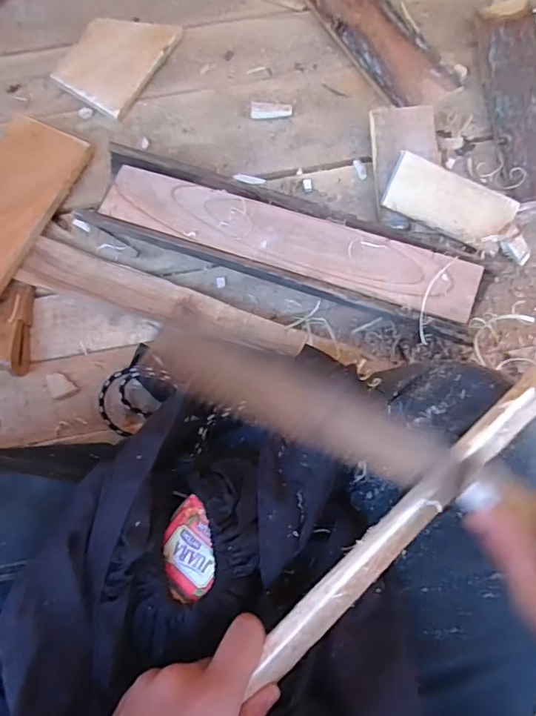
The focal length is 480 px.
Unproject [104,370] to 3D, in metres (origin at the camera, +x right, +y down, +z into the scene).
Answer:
(-0.178, 0.013, 0.525)

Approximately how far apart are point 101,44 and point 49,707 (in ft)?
2.147

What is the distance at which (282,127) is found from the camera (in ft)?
1.886

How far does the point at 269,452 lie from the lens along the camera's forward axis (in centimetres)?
34.8

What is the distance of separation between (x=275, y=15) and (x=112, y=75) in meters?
0.215

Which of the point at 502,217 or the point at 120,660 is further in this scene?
the point at 502,217

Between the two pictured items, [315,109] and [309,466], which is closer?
[309,466]

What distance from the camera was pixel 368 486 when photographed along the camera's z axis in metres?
0.333

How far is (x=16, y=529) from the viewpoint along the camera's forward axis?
0.992 feet

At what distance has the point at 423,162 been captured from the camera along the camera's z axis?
1.707 feet

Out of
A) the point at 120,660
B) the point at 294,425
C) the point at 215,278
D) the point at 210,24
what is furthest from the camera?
the point at 210,24

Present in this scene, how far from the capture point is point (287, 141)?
22.56 inches

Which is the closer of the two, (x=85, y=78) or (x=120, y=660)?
(x=120, y=660)

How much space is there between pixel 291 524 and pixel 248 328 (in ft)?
0.803

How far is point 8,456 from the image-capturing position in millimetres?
362

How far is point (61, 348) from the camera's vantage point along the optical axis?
1.757 feet

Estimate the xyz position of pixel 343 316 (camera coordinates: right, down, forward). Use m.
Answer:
(0.084, -0.046, 0.534)

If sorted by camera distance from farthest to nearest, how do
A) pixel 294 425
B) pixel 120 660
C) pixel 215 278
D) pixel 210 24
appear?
1. pixel 210 24
2. pixel 215 278
3. pixel 294 425
4. pixel 120 660

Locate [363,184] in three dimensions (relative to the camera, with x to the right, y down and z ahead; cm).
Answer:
(11.0, -20.1, 56.3)

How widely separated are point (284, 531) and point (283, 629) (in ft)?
0.199

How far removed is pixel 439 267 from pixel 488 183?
0.168m

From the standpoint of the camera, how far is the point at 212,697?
0.242 m

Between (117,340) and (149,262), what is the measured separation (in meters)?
0.094
